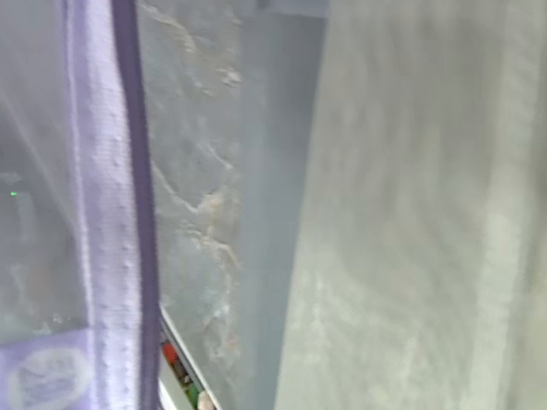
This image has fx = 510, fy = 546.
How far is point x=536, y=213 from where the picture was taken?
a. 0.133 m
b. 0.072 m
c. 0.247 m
a
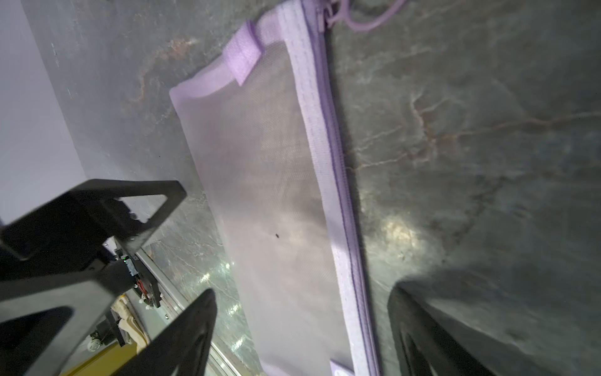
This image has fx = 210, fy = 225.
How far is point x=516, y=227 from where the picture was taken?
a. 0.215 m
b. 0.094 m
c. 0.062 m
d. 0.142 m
c
